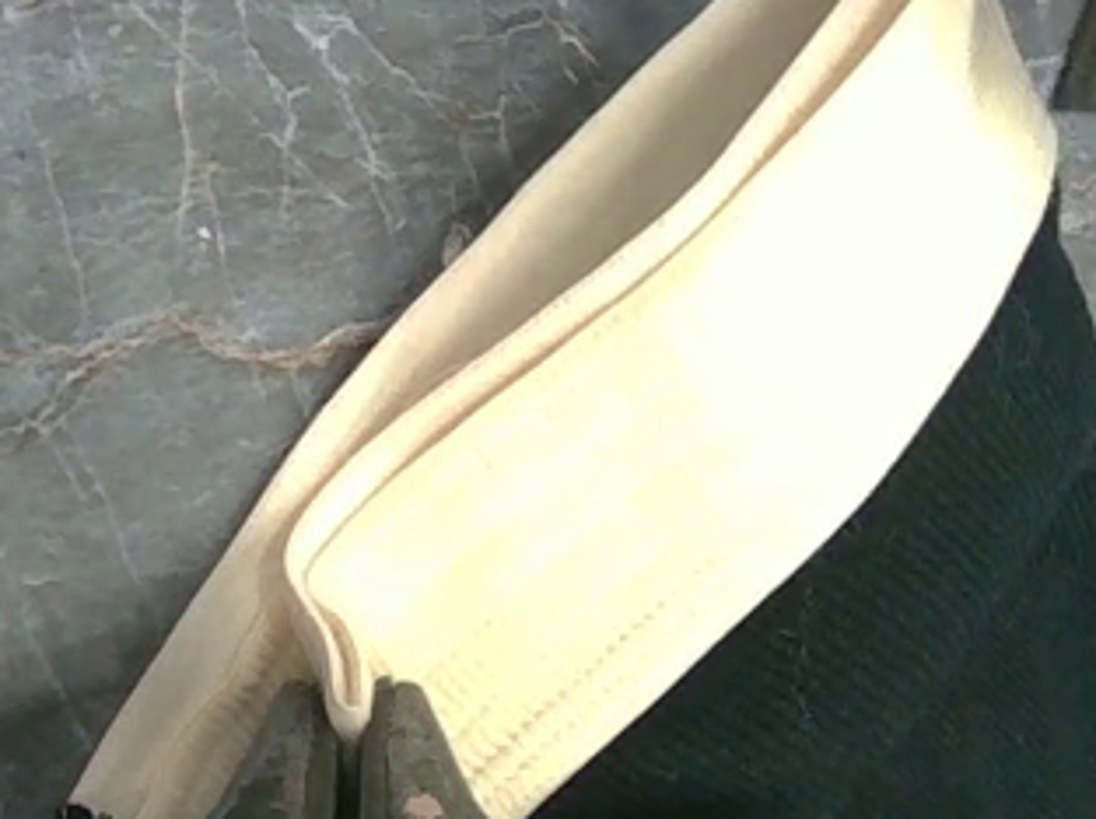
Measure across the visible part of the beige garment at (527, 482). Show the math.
Actual span ≈ 4.5 cm
Edges: (381, 344), (704, 649)
Span in pixels = sqrt((704 - 381)^2 + (649 - 344)^2) = 444 px
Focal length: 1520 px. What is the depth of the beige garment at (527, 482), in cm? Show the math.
Distance = focal length * actual span / span in pixels = 1520 * 4.5 / 444 = 15.4 cm
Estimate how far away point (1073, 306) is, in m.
0.223
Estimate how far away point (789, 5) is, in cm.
15.3
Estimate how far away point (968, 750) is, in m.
0.208
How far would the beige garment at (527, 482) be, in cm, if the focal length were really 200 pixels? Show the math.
Distance = focal length * actual span / span in pixels = 200 * 4.5 / 444 = 2.0 cm
